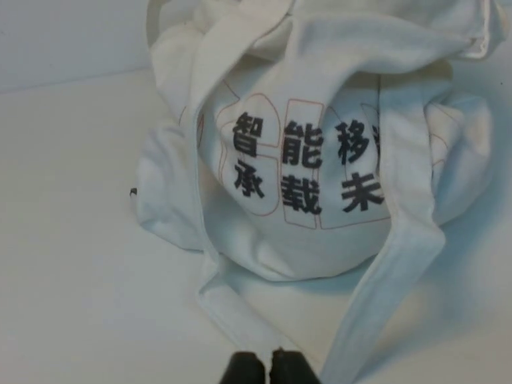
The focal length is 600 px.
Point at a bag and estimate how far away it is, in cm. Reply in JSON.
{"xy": [318, 160], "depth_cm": 26.9}
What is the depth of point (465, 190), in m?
0.31
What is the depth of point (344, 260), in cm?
30.8
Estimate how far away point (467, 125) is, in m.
0.32
